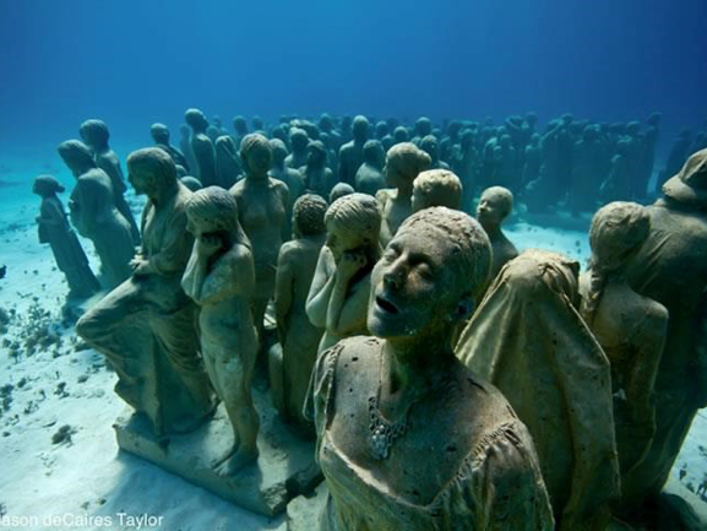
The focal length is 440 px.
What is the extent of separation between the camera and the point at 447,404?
173 cm

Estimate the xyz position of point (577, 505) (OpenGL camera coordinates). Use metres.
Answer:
(1.19, -1.28, -2.31)

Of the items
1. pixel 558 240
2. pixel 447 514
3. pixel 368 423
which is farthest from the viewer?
pixel 558 240

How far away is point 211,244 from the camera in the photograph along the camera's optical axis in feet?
13.2

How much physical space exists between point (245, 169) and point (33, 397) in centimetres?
527

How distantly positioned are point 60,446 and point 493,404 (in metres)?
6.62

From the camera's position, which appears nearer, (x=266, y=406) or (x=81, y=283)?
(x=266, y=406)

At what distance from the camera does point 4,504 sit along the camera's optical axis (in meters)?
5.30

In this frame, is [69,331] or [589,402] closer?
[589,402]

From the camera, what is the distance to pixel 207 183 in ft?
31.7

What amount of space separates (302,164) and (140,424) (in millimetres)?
6368

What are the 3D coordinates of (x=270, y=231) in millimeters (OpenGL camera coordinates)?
(-1102, 457, -5941)

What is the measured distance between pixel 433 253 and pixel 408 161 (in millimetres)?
3775

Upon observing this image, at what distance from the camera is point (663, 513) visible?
379cm

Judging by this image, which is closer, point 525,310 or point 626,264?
point 525,310

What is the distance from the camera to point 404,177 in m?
5.27

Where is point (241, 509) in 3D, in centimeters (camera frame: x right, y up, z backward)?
(-119, -260, -478)

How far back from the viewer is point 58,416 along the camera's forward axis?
684 centimetres

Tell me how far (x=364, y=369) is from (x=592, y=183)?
61.0 feet

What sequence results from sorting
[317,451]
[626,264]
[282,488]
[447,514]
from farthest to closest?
[282,488], [626,264], [317,451], [447,514]

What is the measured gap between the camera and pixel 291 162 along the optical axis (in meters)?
10.2

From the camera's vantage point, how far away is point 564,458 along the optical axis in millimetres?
2284

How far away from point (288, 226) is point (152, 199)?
128 inches
